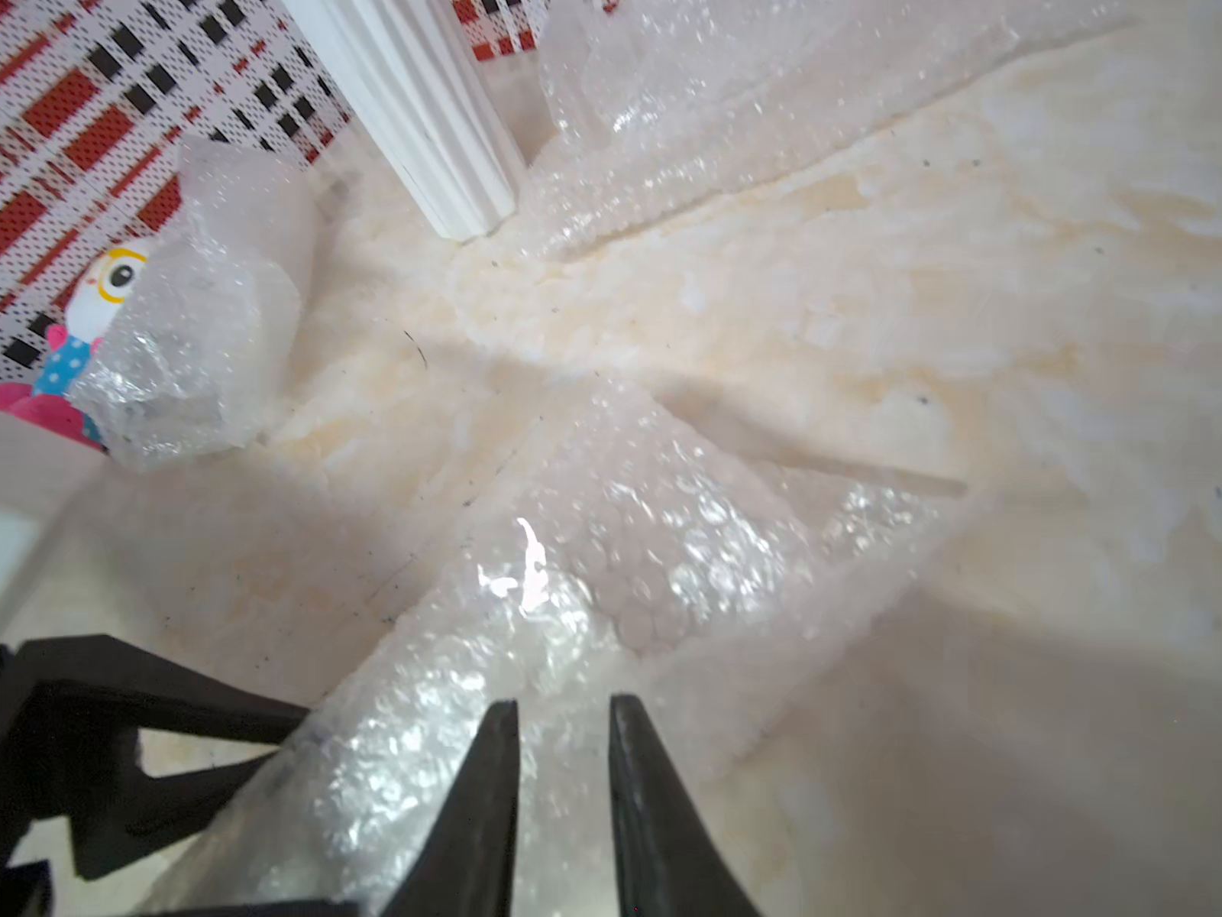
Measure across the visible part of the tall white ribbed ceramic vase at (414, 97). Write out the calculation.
Actual span ≈ 7.5 cm
Endpoints: (366, 129), (473, 60)
Span in pixels = √((473 − 366)² + (129 − 60)²) = 127 px
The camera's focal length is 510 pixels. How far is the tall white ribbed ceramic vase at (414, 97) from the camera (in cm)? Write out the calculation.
Depth = focal length × actual span / span in pixels = 510 × 7.5 / 127 = 30.1 cm
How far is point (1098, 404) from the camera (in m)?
0.162
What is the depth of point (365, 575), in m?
0.261
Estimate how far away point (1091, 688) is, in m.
0.133
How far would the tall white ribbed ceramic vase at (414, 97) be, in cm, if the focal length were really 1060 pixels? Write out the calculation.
Depth = focal length × actual span / span in pixels = 1060 × 7.5 / 127 = 62.6 cm
